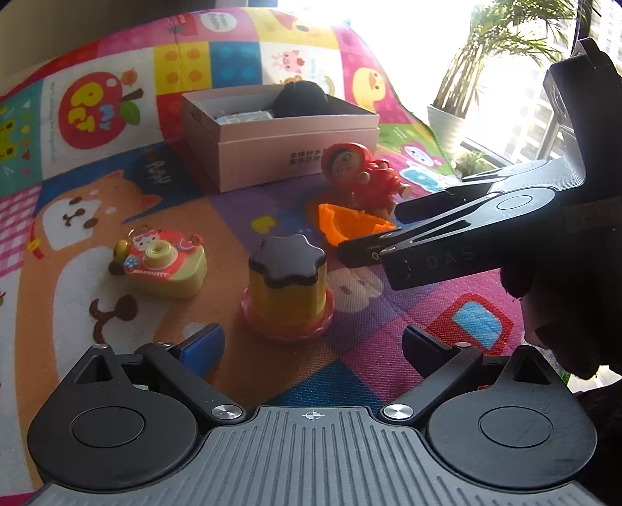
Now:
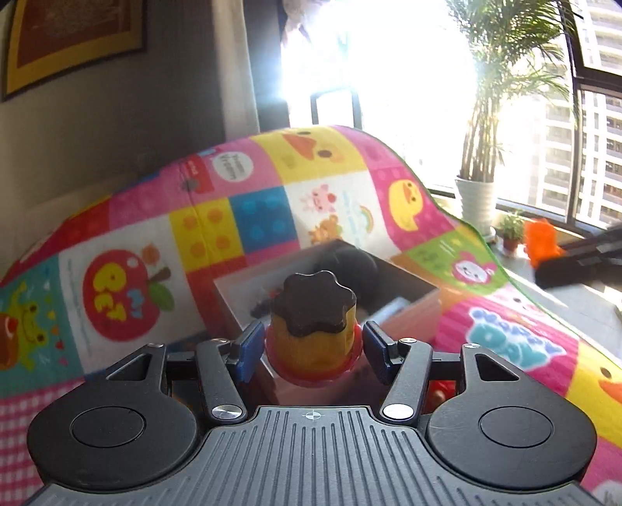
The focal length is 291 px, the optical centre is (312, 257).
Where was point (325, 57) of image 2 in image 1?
out of view
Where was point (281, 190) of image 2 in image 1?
[256, 45]
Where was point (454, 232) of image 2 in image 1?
[410, 126]
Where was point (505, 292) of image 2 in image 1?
[448, 179]
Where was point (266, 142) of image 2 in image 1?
[253, 11]
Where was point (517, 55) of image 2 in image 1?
[521, 19]
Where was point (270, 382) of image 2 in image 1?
[216, 137]
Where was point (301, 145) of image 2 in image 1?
[284, 18]
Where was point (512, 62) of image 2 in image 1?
[514, 23]
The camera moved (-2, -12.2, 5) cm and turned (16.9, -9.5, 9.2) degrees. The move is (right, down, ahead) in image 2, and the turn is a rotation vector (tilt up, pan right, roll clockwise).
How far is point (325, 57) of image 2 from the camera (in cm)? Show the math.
Match in image 1: out of view, so can't triangulate
Depth by eye ≈ 215.0 cm
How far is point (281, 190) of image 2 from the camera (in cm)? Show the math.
Match in image 1: (256, 45)
Lens distortion: too large to triangulate
Depth by eye ≈ 49.2 cm
